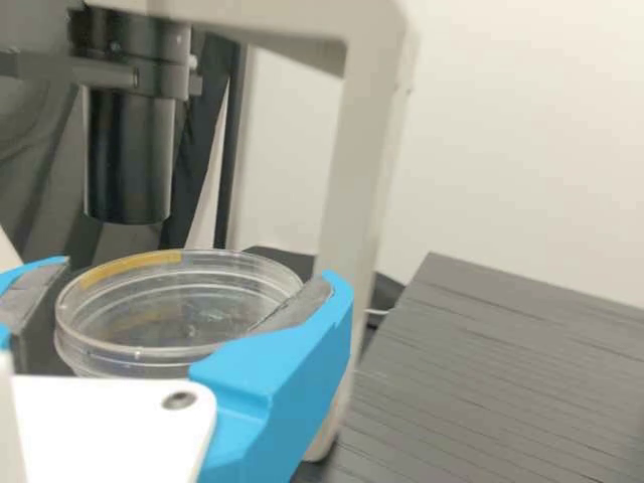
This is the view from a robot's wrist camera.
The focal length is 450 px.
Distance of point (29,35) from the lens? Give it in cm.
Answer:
79.4 centimeters
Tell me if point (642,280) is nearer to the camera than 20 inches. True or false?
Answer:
false
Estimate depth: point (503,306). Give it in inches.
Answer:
20.3 inches
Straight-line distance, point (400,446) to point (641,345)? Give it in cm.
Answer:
35.1 centimeters
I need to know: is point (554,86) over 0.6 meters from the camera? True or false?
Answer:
true
